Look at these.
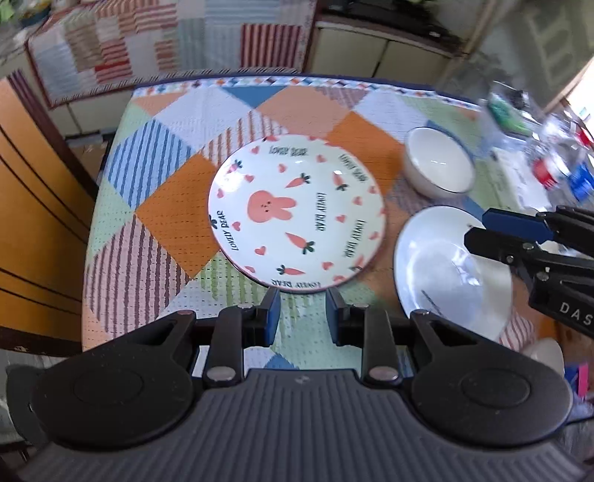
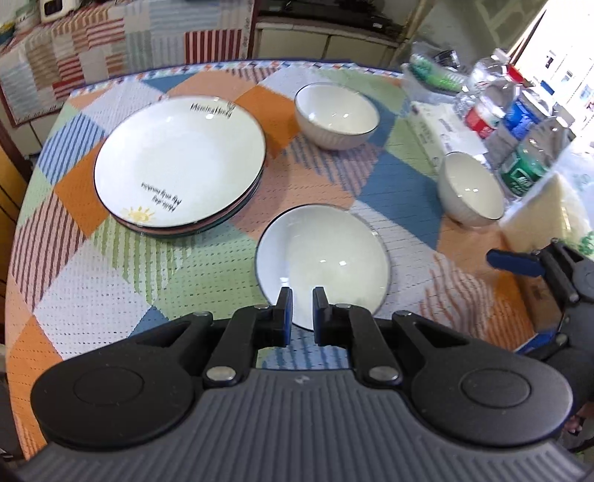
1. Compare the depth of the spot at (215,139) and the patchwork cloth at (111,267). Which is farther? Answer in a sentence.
Out of the spot at (215,139) and the patchwork cloth at (111,267), the one further from the camera is the spot at (215,139).
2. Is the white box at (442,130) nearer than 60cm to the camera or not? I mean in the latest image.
yes
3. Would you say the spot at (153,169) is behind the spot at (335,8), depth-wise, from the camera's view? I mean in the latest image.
no
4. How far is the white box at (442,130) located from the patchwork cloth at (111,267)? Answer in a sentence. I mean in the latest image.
The distance of the white box at (442,130) from the patchwork cloth at (111,267) is about 49.9cm.
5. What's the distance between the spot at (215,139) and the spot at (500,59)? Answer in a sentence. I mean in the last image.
A straight line from the spot at (215,139) to the spot at (500,59) would be 49.9cm long.
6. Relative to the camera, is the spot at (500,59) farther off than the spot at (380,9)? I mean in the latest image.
no
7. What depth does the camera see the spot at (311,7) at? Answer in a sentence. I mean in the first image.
The distance from the camera to the spot at (311,7) is 84.7cm.
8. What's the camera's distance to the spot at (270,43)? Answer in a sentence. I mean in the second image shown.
In camera coordinates, the spot at (270,43) has a depth of 104.4cm.
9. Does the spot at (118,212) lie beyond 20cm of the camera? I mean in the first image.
yes
